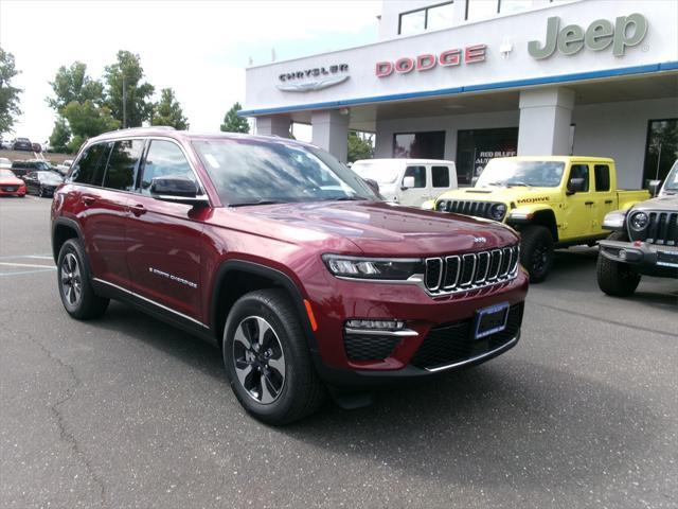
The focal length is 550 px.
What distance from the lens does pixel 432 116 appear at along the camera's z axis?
1969 centimetres

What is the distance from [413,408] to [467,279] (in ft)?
3.17

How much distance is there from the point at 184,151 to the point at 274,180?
68 cm

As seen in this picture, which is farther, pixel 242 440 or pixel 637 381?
pixel 637 381

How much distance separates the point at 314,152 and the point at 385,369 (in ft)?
7.74

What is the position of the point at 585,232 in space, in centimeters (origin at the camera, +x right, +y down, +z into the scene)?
(406, -36, 910)

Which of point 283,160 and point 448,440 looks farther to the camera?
point 283,160

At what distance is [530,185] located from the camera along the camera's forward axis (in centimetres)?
879

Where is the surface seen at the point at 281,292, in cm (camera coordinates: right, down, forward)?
(-33, 22, 318)

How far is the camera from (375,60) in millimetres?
17406

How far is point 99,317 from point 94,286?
0.57m

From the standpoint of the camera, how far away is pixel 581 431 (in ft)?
10.8

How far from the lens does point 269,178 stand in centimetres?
397

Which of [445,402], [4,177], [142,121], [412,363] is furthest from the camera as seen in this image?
[142,121]

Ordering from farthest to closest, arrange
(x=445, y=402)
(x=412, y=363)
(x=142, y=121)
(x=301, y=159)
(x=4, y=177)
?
(x=142, y=121)
(x=4, y=177)
(x=301, y=159)
(x=445, y=402)
(x=412, y=363)

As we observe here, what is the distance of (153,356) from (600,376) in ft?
11.4

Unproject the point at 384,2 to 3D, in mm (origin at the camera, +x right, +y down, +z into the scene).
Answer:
(1696, -9476, 20797)

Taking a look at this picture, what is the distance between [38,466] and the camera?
281 cm

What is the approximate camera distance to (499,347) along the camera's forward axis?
3424 mm

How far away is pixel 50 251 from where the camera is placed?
9734mm

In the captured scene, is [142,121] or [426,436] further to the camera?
[142,121]

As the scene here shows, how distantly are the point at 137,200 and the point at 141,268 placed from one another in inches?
21.2

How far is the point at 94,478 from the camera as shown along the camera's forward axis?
2.71 m
